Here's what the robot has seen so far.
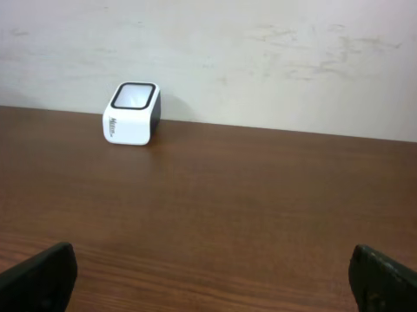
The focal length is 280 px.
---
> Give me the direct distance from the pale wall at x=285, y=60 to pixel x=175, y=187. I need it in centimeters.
approximately 33.9 cm
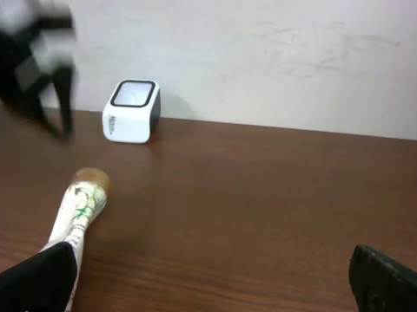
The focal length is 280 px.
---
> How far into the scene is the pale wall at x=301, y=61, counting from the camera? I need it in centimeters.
approximately 55.1 cm
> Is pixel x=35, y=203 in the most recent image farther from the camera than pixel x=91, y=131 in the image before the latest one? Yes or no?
no
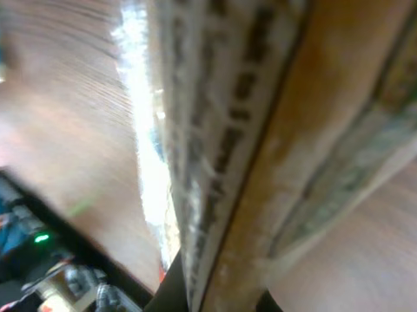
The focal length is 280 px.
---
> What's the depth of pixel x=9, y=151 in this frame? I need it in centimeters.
approximately 41.8 cm
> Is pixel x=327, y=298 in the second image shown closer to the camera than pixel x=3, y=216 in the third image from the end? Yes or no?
yes
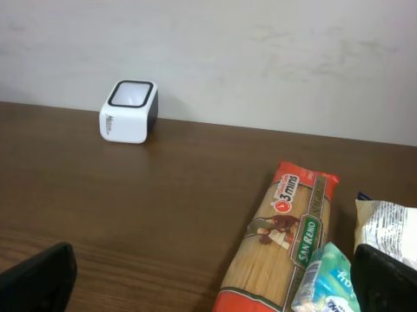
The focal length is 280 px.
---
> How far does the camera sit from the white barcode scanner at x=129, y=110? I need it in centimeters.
approximately 51.8 cm
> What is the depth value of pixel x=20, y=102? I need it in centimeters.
approximately 69.9 cm
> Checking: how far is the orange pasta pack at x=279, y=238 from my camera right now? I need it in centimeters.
approximately 28.6 cm
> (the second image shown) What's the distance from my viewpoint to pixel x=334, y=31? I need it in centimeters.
approximately 51.7 cm
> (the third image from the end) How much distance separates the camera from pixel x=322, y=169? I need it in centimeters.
approximately 47.3 cm
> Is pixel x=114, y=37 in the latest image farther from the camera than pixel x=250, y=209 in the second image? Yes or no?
yes
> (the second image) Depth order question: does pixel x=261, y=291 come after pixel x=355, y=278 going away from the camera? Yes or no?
yes
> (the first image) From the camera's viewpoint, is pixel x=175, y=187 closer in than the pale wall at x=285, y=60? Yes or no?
yes
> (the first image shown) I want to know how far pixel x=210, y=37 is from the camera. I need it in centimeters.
approximately 55.9 cm
